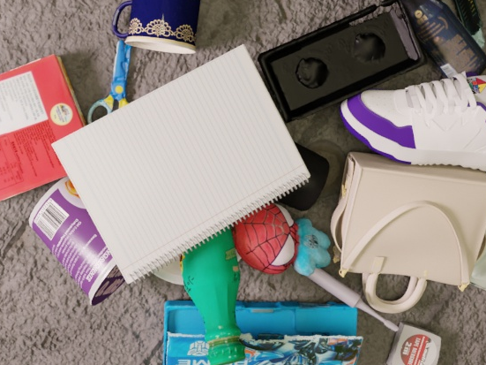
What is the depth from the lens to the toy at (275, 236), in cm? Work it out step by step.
Opposite edges: (239, 221), (328, 265)
Real size across the view ≈ 12.2 cm
Size in pixels = √((328 - 239)² + (265 - 221)²) = 99 px
Focal length ≈ 810 px
Distance = focal length · real size / size in pixels = 810 · 12.2 / 99 = 99.8 cm
